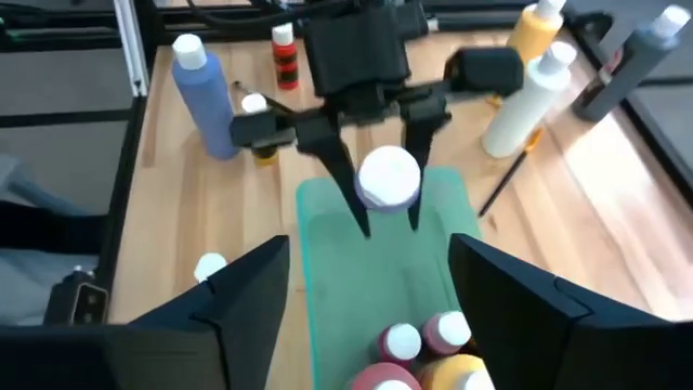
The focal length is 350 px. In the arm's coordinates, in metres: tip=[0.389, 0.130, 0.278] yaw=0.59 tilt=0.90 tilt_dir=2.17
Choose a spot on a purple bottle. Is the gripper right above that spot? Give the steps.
Purple bottle: at (198, 75)
Spot straight below the gripper: (358, 358)
Offset right in the image ≈ -0.160 m
Offset up in the image ≈ 0.242 m
Image right, in the arm's axes = (cos(yaw), sin(yaw)) = (cos(0.59), sin(0.59)) = (0.831, 0.556)
Image up, in the arm's axes = (-sin(yaw), cos(yaw)) = (-0.556, 0.831)
Move = offset right · image right + offset up · image up = -0.160 · (0.831, 0.556) + 0.242 · (-0.556, 0.831) = (-0.268, 0.112) m
Goal = tip + move = (0.389, 0.130) + (-0.268, 0.112) = (0.121, 0.242) m
Distance to move = √((-0.268)² + 0.112²) = 0.290 m
Lined up (within 0.02 m)? 0.290 ≥ 0.02, so no
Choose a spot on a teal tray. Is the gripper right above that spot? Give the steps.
Teal tray: at (379, 282)
Spot straight below the gripper: (358, 358)
Offset right in the image ≈ 0.025 m
Offset up in the image ≈ 0.078 m
Image right, in the arm's axes = (cos(yaw), sin(yaw)) = (cos(0.59), sin(0.59)) = (0.831, 0.556)
Image up, in the arm's axes = (-sin(yaw), cos(yaw)) = (-0.556, 0.831)
Move = offset right · image right + offset up · image up = 0.025 · (0.831, 0.556) + 0.078 · (-0.556, 0.831) = (-0.023, 0.079) m
Goal = tip + move = (0.389, 0.130) + (-0.023, 0.079) = (0.366, 0.209) m
Distance to move = √((-0.023)² + 0.079²) = 0.082 m
Lined up (within 0.02 m)? 0.082 ≥ 0.02, so no
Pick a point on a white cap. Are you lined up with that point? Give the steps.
White cap: at (191, 55)
Spot straight below the gripper: (358, 358)
Offset right in the image ≈ -0.163 m
Offset up in the image ≈ 0.250 m
Image right, in the arm's axes = (cos(yaw), sin(yaw)) = (cos(0.59), sin(0.59)) = (0.831, 0.556)
Image up, in the arm's axes = (-sin(yaw), cos(yaw)) = (-0.556, 0.831)
Move = offset right · image right + offset up · image up = -0.163 · (0.831, 0.556) + 0.250 · (-0.556, 0.831) = (-0.274, 0.117) m
Goal = tip + move = (0.389, 0.130) + (-0.274, 0.117) = (0.115, 0.247) m
Distance to move = √((-0.274)² + 0.117²) = 0.298 m
Lined up (within 0.02 m)? 0.298 ≥ 0.02, so no
